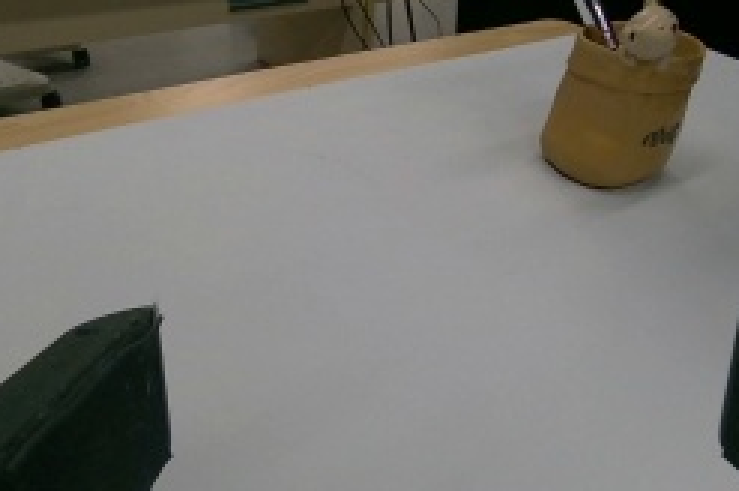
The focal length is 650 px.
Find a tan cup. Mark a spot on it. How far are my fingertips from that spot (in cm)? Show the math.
Where the fingertips would meet: pixel (433, 341), depth ≈ 11.4 cm
Tan cup: pixel (617, 112), depth ≈ 36.2 cm
Ahead = object depth - fingertip depth = 36.2 - 11.4 = 24.8 cm
Right of the fingertips ≈ 12.5 cm
Down from the fingertips ≈ -11.2 cm
Straight-line distance = sqrt(ahead^2 + right^2 + down^2) = sqrt(24.8^2 + 12.5^2 + (-11.2)^2) = 29.9 cm
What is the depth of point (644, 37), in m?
0.330
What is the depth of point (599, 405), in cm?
25.6
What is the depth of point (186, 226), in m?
0.334
